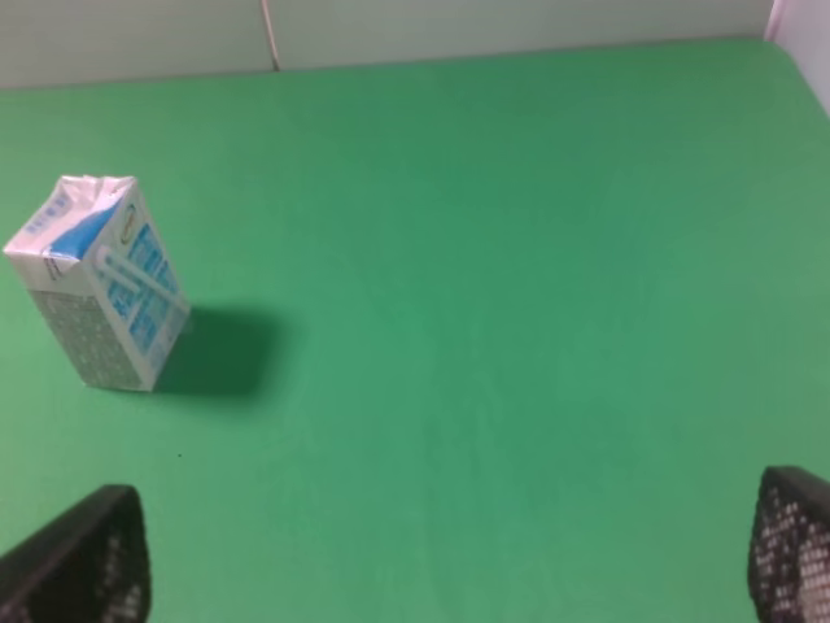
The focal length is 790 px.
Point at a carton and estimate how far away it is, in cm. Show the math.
Position in the image: (105, 290)
Endpoints: (54, 189), (162, 370)
Apparent size = sqrt((162 - 54)^2 + (370 - 189)^2) = 211 px
Real size: about 11.3 cm
Distance from the camera = focal length * real size / apparent size = 790 * 11.3 / 211 = 42.3 cm
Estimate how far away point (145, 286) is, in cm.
42.6
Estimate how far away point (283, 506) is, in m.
0.395
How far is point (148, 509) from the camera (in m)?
0.397
